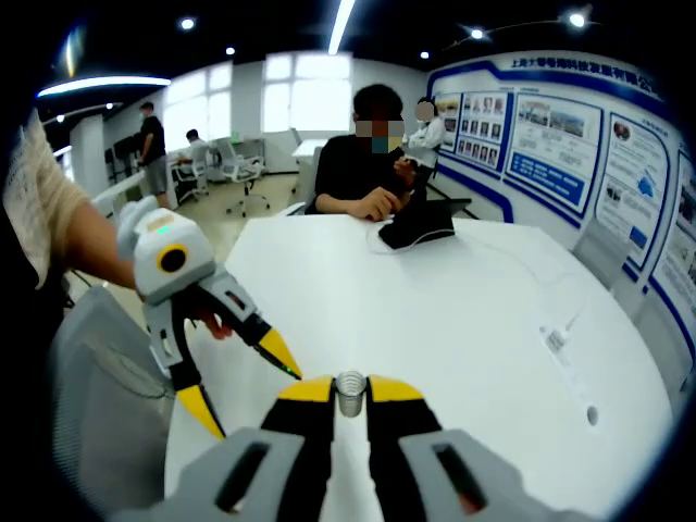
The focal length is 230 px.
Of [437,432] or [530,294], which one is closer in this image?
[437,432]

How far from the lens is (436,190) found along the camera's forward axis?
150.69 inches

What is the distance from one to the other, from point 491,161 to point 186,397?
324.3 cm

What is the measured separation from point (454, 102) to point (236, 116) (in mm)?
4000

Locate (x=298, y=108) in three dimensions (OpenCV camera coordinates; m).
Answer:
(-1.014, -3.070, 3.495)

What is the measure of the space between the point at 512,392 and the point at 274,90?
494.8 cm

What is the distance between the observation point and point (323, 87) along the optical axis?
3301 millimetres

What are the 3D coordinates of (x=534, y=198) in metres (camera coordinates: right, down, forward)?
(1.883, -0.731, 1.721)

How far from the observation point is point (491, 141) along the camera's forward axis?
2.19 meters

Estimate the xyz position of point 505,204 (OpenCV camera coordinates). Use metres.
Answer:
(1.818, -0.763, 2.200)

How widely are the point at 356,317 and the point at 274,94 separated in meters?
4.72

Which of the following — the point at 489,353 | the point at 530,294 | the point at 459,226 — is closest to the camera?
the point at 489,353

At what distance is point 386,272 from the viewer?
43.2 cm

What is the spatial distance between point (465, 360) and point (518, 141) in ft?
8.95

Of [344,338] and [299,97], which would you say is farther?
[299,97]

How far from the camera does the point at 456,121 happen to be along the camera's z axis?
9.242 feet

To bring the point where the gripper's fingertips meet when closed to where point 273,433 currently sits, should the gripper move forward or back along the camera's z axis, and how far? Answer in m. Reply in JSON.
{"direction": "back", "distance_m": 0.073}

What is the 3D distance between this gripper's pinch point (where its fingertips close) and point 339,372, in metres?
0.15

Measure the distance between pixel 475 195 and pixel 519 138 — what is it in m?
1.12

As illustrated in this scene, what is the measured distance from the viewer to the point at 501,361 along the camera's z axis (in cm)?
26.6

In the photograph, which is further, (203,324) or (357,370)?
(203,324)

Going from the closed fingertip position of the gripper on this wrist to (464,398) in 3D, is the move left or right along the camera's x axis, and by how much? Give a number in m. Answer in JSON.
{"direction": "right", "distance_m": 0.136}

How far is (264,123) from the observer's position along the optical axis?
3575mm

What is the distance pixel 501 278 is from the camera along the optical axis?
438 millimetres

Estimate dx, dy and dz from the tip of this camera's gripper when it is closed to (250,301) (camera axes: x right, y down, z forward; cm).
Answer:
(-9.4, -3.3, 6.4)

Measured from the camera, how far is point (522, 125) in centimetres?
159.8

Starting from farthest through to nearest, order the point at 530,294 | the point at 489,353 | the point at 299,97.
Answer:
the point at 299,97 → the point at 530,294 → the point at 489,353
